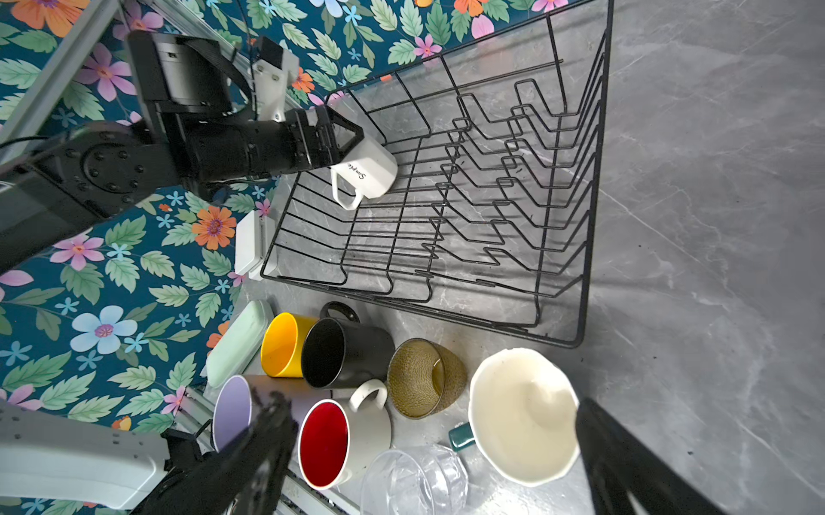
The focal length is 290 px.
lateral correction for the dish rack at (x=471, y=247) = right
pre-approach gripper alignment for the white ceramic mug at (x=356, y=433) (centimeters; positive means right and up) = (-8.1, -23.3)
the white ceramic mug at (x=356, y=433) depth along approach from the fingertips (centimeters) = 14.1
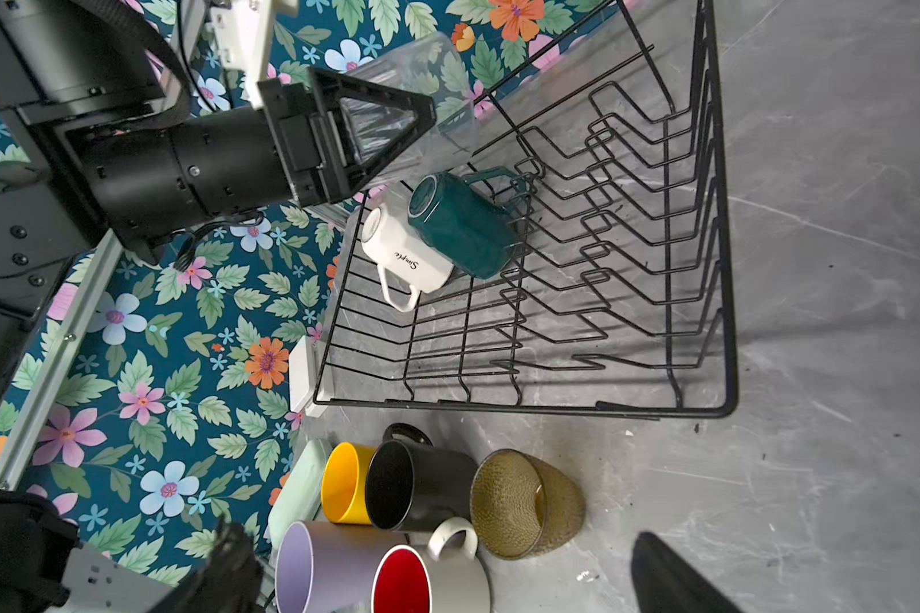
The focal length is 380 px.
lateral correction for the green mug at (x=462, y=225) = right
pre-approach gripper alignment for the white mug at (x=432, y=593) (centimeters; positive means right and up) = (-0.4, -23.1)
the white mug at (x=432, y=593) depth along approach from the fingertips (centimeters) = 12.8
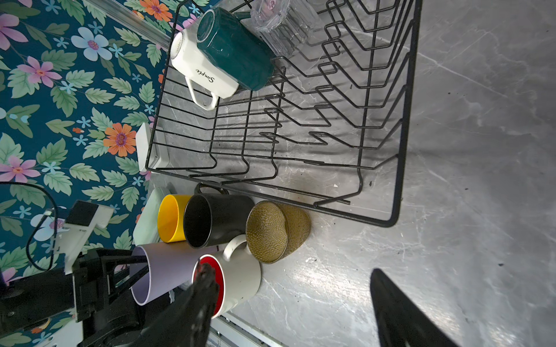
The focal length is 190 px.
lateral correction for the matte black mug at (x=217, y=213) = left
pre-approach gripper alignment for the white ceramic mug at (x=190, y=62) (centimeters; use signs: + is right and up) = (-16.8, +9.0)
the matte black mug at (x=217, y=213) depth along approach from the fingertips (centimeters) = 17.2
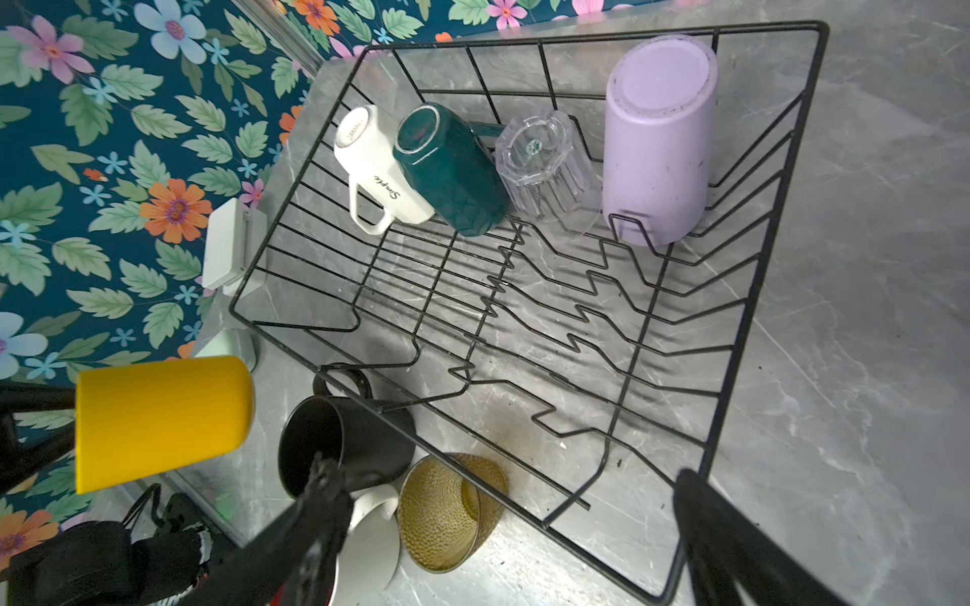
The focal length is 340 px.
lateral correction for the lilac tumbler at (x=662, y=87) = right
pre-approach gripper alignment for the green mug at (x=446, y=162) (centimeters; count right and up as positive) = (-4.8, +5.0)
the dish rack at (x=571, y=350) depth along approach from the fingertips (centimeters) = 20.6
